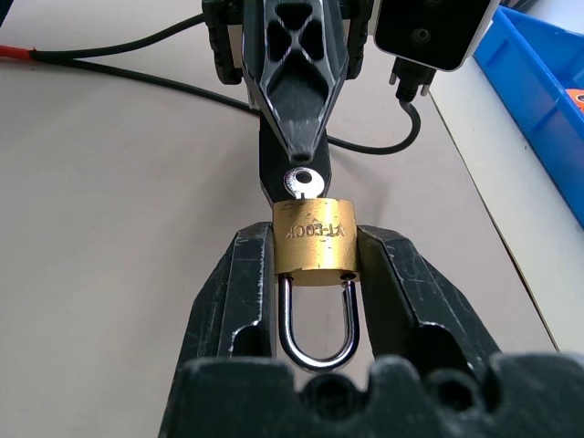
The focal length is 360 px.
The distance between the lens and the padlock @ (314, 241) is 10 cm.
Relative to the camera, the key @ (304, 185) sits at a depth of 11 cm.
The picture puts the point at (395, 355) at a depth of 7 cm.
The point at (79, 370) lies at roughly 15 cm from the camera.
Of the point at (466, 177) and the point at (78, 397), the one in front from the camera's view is the point at (78, 397).
